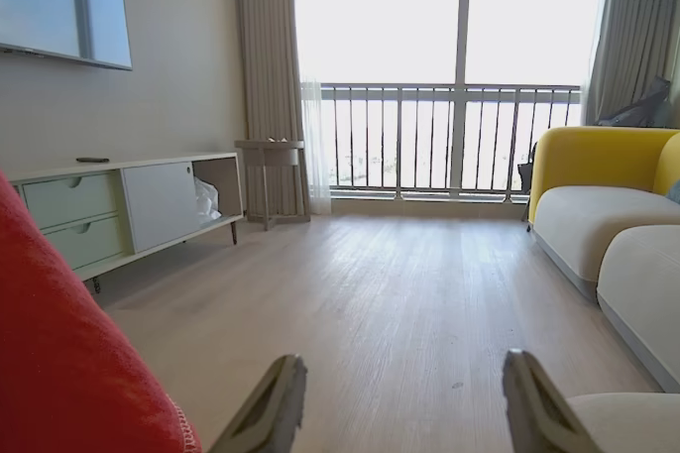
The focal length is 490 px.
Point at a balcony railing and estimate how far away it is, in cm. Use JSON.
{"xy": [415, 138], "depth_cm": 375.8}
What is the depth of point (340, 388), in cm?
123.2
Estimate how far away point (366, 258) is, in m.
2.446
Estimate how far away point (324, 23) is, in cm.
357.1
